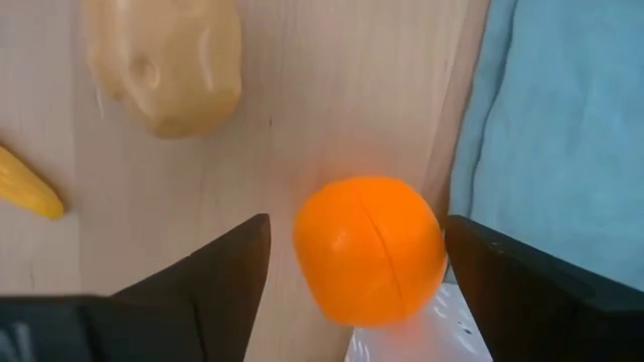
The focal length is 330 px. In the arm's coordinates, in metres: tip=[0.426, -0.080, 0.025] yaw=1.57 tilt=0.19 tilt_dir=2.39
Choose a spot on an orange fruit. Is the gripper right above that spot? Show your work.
Orange fruit: pixel (369, 249)
Spot straight below the gripper: (352, 234)
Gap right in the picture ≈ 0.004 m
Gap up in the picture ≈ -0.002 m
Picture right, in the arm's axes = (cos(yaw), sin(yaw)) = (cos(1.57), sin(1.57)) = (0.001, 1.000)
Picture up, in the arm's axes = (-sin(yaw), cos(yaw)) = (-1.000, 0.001)
Move = gap right × picture right + gap up × picture up = 0.004 × (0.001, 1.000) + (-0.002) × (-1.000, 0.001) = (0.002, 0.004) m
Goal = tip + move = (0.426, -0.080) + (0.002, 0.004) = (0.428, -0.076) m
Length of the move = √(0.002² + 0.004²) = 0.004 m
Lined up (within 0.02 m)? 0.004 < 0.02, so yes
